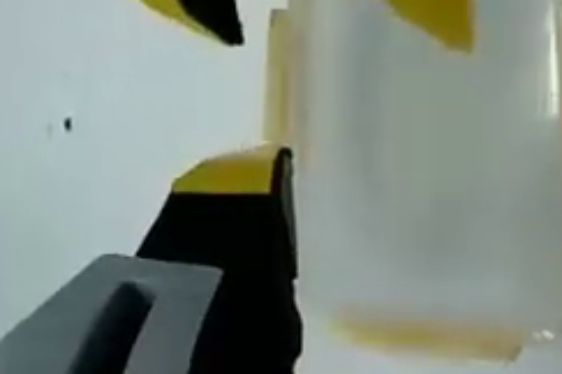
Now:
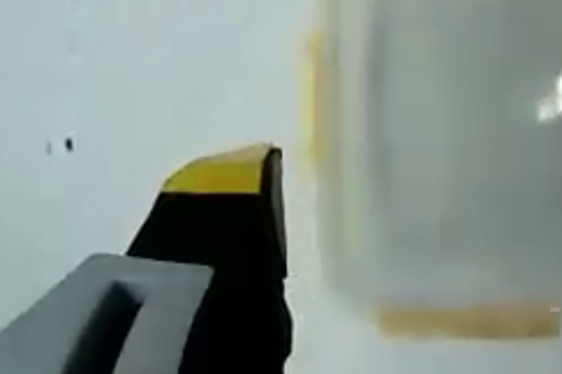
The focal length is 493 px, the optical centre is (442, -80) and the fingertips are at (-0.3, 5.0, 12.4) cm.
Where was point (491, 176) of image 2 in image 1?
[472, 177]
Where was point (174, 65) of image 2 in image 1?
[172, 49]
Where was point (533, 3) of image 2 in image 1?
out of view
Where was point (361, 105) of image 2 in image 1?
[344, 99]
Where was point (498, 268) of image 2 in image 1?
[478, 272]
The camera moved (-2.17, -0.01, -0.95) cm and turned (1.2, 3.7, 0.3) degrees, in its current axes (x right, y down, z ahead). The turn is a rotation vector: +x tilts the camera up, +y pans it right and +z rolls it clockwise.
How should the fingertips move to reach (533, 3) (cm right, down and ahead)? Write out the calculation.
In image 1: out of view, so can't triangulate
Depth by eye ≈ 23.9 cm
Right of the camera = (x − centre x) × depth ÷ focal length = (533 − 442) × 23.9 ÷ 493 = 4.4 cm
Down from the camera = (y − centre y) × depth ÷ focal length = (3 − (-80)) × 23.9 ÷ 493 = 4.0 cm
Offset = (right, down, depth) − fingertips = (4.4, 4.0, 23.9) − (-0.3, 5.0, 12.4) = (4.7, -1.0, 11.5) cm
Would closing now pinch that exact spot? no
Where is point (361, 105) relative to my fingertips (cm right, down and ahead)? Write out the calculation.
In image 1: (344, 99)
Lens distortion: large, but it mostly cancels out here
With the camera's turn undone = (344, 99) rotated by (-1.2, -3.7, -0.3) degrees = (310, 114)
Disparity in x = 310 − 361 = -51 px
Pixels from centre = 310 − 442 = -132 px
Depth = (focal length × move right − pixels from centre × move ahead) ÷ disparity = (493 × (-2.17) − (-132) × (-0.95)) ÷ (-51) = (-1069.81 − 125.4) ÷ (-51) = -1195.21 ÷ (-51) = 23.4 cm
Right of the camera ≈ -4.1 cm
Down from the camera ≈ 9.4 cm
Offset = (right, down, depth) − fingertips = (-4.1, 9.4, 23.4) − (-0.3, 5.0, 12.4) = (-3.8, 4.4, 11.0) cm
Would closing now pinch that exact spot? no
